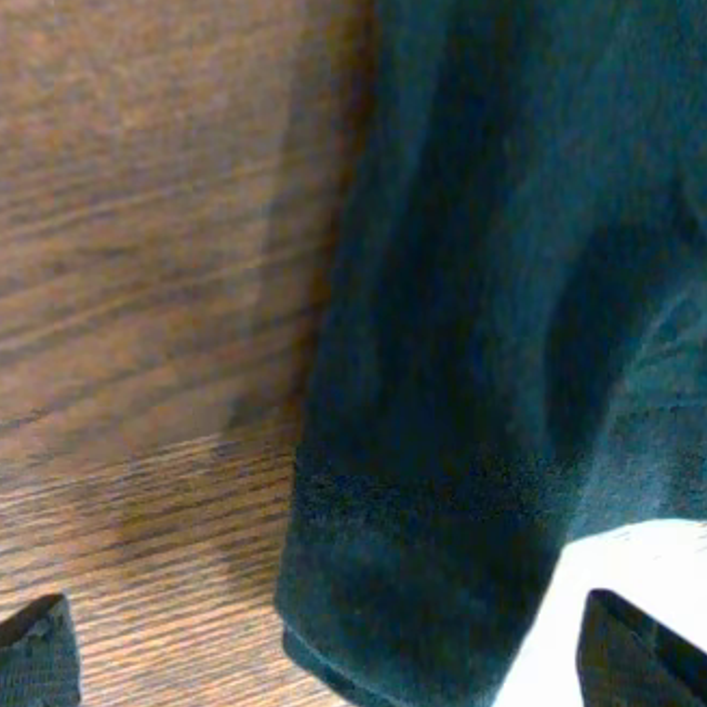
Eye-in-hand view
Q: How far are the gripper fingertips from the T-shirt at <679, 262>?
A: 9.0 centimetres
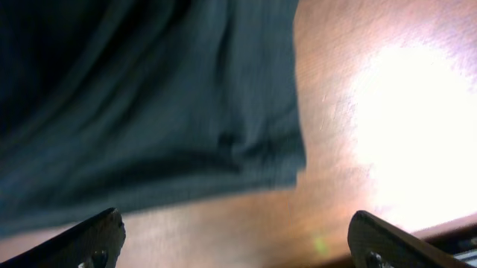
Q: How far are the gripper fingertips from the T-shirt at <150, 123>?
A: 13.3 centimetres
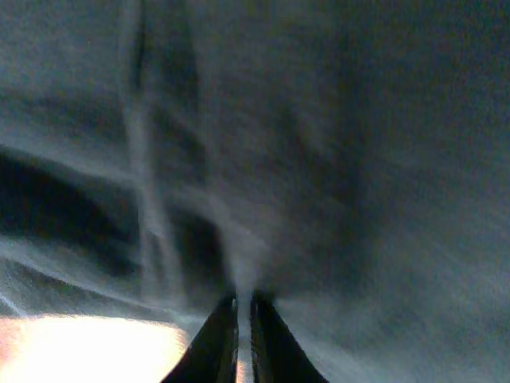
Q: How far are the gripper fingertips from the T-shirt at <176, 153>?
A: 4.8 centimetres
